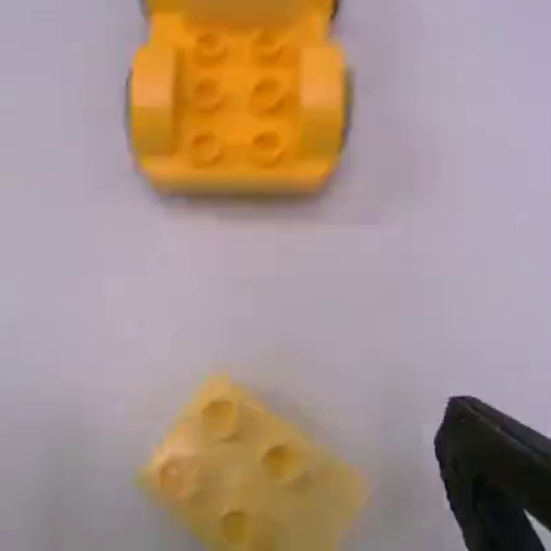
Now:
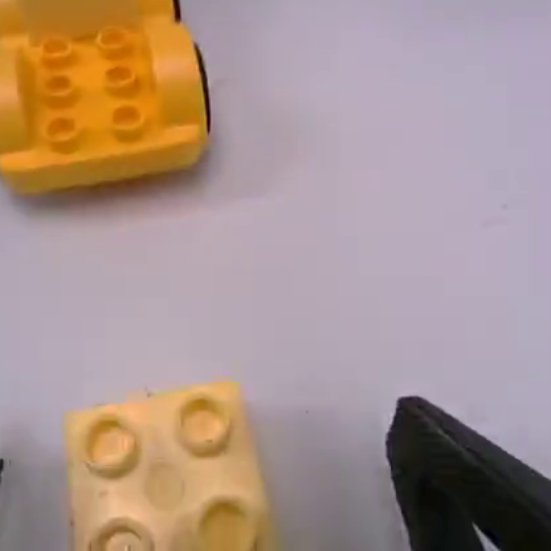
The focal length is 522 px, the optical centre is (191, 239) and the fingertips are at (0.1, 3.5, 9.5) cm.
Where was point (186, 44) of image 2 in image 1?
[335, 72]
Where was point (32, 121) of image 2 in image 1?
[178, 126]
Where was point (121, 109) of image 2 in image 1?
[262, 134]
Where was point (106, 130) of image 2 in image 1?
[245, 149]
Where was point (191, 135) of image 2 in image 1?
[322, 170]
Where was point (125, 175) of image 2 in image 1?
[254, 192]
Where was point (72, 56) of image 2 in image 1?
[223, 53]
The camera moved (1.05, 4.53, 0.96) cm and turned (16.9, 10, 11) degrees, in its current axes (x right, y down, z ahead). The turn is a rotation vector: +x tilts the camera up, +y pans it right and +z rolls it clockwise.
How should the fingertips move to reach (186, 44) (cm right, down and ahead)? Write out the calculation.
In image 1: (335, 72)
Lens distortion: small
Without the rotation = (335, 72) rotated by (-16.9, -10, -11) degrees = (218, 219)
Parallax in y = 219 - 44 = 175 px
Pixels from centre = 219 - 239 = -20 px
Depth = (focal length * move down - pixels from centre * move ahead) / parallax = (522 * 4.53 - (-20) * 0.96) / 175 = (2364.66 - (-19.2)) / 175 = 2383.86 / 175 = 13.6 cm
Right of the camera = (x - centre x) * depth / focal length = (186 - 191) * 13.6 / 522 = -0.1 cm
Down from the camera = (y - centre y) * depth / focal length = (44 - 239) * 13.6 / 522 = -5.1 cm
Offset = (right, down, depth) - fingertips = (-0.1, -5.1, 13.6) - (0.1, 3.5, 9.5) = (-0.2, -8.6, 4.1) cm
If I closed now, would that point be between the fingertips? no
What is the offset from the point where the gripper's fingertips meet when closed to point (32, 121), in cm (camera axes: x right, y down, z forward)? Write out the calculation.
In image 1: (178, 126)
Lens distortion: small
Without the rotation = (178, 126) rotated by (-16.9, -10, -11) degrees = (80, 294)
Parallax in y = 294 - 121 = 173 px
Pixels from centre = 294 - 239 = 55 px
Depth = (focal length * move down - pixels from centre * move ahead) / parallax = (522 * 4.53 - 55 * 0.96) / 173 = (2364.66 - 52.8) / 173 = 2311.86 / 173 = 13.4 cm
Right of the camera = (x - centre x) * depth / focal length = (32 - 191) * 13.4 / 522 = -4.1 cm
Down from the camera = (y - centre y) * depth / focal length = (121 - 239) * 13.4 / 522 = -3.0 cm
Offset = (right, down, depth) - fingertips = (-4.1, -3.0, 13.4) - (0.1, 3.5, 9.5) = (-4.2, -6.5, 3.9) cm
If I closed now, would that point be between the fingertips? no
